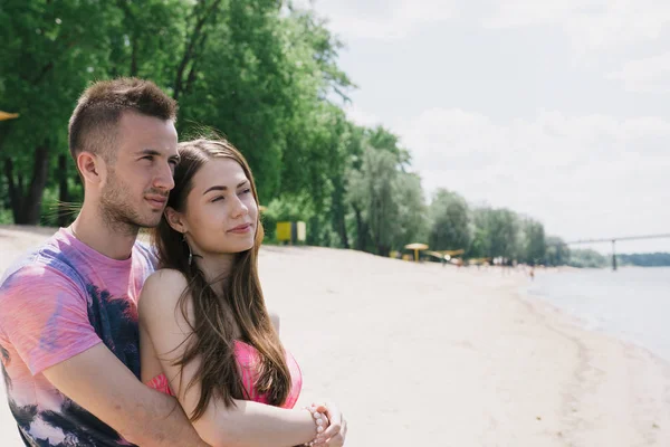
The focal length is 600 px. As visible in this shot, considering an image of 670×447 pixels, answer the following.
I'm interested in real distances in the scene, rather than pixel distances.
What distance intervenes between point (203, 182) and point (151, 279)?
0.45 m

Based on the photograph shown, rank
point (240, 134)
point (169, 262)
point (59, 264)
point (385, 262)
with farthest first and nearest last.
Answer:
1. point (385, 262)
2. point (240, 134)
3. point (169, 262)
4. point (59, 264)

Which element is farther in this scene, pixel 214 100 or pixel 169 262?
pixel 214 100

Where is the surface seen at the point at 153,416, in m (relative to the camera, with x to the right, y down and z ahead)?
(-0.59, 0.63, 1.96)

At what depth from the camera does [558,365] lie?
40.1ft

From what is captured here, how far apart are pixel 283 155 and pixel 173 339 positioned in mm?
28340

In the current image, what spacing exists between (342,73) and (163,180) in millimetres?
37609

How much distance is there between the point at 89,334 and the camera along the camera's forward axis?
1868 mm

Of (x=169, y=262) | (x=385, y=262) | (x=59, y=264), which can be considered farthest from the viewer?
(x=385, y=262)

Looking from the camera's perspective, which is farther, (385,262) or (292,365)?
(385,262)

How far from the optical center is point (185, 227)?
7.94 feet

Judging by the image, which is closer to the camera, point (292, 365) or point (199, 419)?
point (199, 419)

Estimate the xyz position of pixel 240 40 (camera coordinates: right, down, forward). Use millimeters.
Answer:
(-4034, -7805, 25594)

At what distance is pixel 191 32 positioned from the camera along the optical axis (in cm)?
2578

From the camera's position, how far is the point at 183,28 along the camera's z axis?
23.6 m

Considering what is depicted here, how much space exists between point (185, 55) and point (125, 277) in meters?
25.5

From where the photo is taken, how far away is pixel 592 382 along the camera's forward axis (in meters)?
11.1

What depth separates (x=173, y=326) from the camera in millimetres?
2080

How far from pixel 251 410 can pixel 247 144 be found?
2314 cm

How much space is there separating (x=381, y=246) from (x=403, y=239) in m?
2.40

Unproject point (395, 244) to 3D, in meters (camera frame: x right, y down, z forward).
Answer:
(5.22, 1.77, 51.34)

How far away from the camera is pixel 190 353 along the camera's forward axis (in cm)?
204

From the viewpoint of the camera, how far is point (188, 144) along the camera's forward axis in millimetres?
2465
